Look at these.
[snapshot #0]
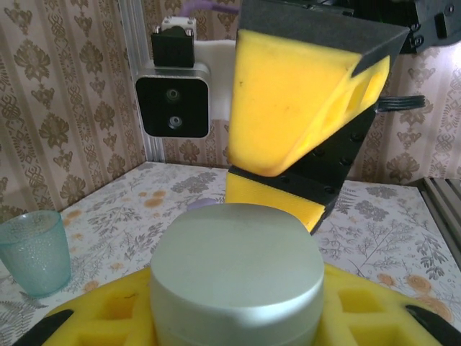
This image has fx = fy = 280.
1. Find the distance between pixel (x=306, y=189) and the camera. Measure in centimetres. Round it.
Roughly 16 centimetres from the viewpoint.
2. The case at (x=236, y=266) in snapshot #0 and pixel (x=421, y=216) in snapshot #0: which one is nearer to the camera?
Looks like the case at (x=236, y=266) in snapshot #0.
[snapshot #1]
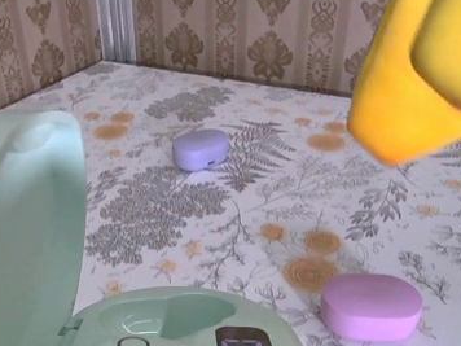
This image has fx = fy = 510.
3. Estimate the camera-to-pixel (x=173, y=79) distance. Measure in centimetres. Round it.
72 centimetres from the camera.
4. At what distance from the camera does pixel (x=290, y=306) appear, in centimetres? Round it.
About 34 centimetres.
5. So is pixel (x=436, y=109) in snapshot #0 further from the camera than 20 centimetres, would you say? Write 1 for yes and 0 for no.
1
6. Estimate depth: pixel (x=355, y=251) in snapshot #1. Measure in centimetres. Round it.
Depth: 39 centimetres.
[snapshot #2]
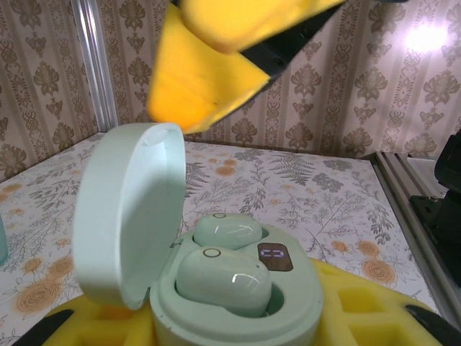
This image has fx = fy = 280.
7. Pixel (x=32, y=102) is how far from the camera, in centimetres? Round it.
Depth: 59 centimetres.
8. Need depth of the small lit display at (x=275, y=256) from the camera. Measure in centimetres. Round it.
7 centimetres or so.
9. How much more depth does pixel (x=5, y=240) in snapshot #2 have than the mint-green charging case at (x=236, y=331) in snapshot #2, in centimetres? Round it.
Looks like 30 centimetres.
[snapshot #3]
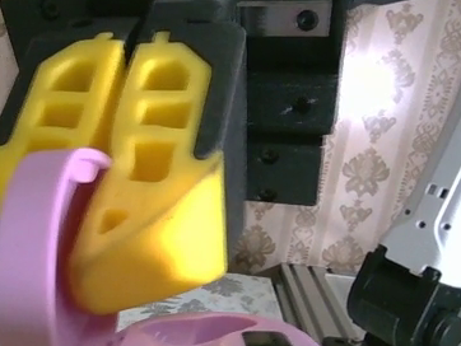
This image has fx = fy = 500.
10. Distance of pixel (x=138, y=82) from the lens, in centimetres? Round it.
Somewhere near 11 centimetres.
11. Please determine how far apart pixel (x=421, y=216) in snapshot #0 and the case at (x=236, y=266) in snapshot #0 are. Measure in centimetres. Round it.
~56 centimetres
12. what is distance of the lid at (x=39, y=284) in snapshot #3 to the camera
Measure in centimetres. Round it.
That's 7 centimetres.
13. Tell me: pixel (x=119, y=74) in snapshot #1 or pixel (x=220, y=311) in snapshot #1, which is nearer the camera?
Looks like pixel (x=220, y=311) in snapshot #1.
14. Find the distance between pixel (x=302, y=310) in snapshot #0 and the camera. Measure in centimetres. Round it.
Roughly 5 centimetres from the viewpoint.
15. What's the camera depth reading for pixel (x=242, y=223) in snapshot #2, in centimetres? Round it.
Maybe 9 centimetres.
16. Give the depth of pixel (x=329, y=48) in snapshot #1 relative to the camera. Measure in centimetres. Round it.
Maybe 71 centimetres.
